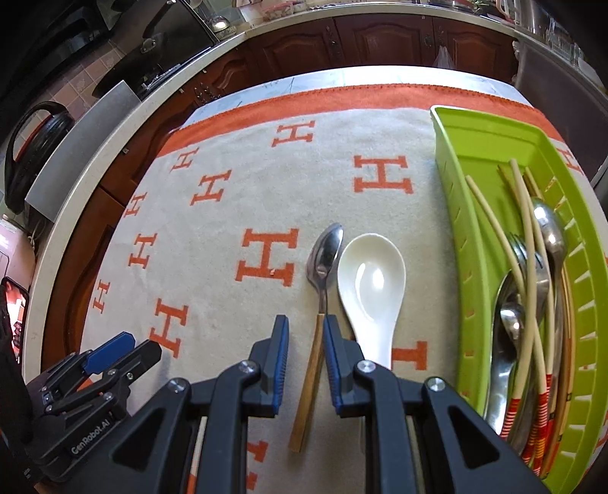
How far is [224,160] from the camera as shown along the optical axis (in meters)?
0.246

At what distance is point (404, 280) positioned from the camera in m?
0.125

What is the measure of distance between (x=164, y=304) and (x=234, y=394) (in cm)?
15.8

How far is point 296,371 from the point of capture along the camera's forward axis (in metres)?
0.130

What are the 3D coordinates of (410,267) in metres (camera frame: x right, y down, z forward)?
(0.067, 0.004, 0.136)

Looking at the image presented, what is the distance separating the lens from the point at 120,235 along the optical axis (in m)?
0.267

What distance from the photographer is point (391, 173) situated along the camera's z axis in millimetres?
170

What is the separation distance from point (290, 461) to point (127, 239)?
0.319 m

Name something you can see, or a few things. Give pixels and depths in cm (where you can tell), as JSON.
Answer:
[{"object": "white ceramic soup spoon", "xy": [371, 289], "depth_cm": 13.2}, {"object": "green utensil tray", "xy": [490, 133]}, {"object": "wooden-handled spoon", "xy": [318, 323]}, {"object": "H-pattern cloth", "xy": [228, 198], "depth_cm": 21.2}]

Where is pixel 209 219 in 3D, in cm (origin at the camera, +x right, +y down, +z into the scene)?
(-9.2, -4.1, 20.8)

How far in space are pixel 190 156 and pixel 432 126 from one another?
314 mm

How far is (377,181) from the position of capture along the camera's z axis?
17.0cm

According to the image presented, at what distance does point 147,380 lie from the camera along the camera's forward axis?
15.5 centimetres

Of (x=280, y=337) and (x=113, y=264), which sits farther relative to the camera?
(x=113, y=264)

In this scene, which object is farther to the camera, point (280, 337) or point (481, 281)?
point (280, 337)

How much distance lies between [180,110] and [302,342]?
2.056ft

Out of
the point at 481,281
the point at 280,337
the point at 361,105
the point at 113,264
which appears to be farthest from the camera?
the point at 113,264

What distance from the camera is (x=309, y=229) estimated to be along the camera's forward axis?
6.65 inches
